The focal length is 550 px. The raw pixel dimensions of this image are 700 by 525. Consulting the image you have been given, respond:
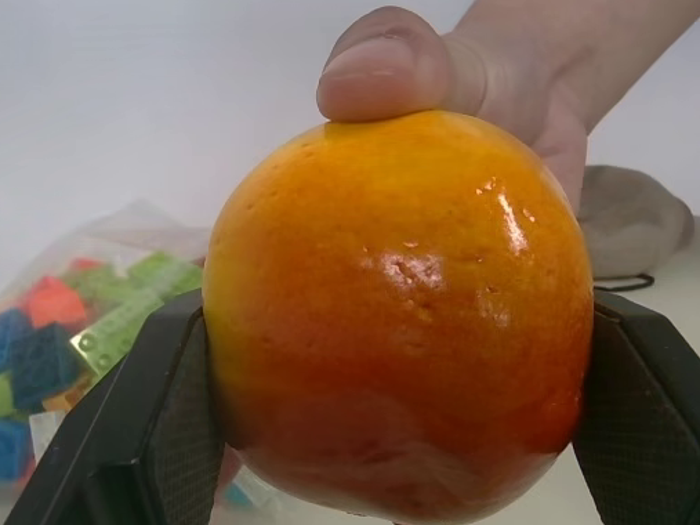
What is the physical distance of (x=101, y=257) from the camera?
0.486 meters

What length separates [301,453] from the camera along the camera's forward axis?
78 millimetres

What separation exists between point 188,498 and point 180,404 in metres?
0.012

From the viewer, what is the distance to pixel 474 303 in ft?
0.229

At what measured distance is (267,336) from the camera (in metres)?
0.073

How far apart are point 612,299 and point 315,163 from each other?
5.3 cm

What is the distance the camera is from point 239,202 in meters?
0.082

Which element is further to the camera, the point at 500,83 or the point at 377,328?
the point at 500,83

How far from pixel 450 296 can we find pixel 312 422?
26mm

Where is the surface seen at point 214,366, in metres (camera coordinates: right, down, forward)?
(-0.020, 0.015, 0.079)

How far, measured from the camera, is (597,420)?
0.080 meters

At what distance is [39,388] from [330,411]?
362mm

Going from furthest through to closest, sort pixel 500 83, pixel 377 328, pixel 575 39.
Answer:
1. pixel 575 39
2. pixel 500 83
3. pixel 377 328

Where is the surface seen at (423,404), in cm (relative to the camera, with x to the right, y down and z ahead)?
(1.0, 1.9, 7.2)

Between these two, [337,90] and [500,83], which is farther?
[500,83]

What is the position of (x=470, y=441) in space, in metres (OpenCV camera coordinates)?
(0.016, 0.024, 0.073)

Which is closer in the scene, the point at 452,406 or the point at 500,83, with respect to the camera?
the point at 452,406

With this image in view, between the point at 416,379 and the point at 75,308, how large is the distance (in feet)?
1.296

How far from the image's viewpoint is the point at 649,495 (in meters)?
0.068

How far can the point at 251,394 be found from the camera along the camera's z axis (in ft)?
0.251

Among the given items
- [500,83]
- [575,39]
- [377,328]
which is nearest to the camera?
[377,328]

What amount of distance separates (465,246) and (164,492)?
0.047 meters

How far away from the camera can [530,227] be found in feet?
0.240
